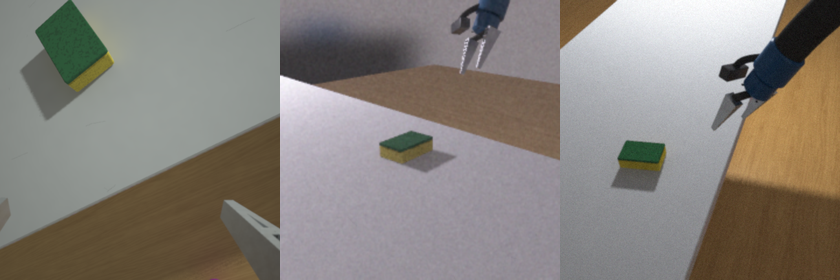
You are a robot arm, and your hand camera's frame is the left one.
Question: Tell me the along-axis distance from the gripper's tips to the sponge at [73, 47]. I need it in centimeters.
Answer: Approx. 19.0 centimeters.

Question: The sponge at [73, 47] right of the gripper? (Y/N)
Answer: N.

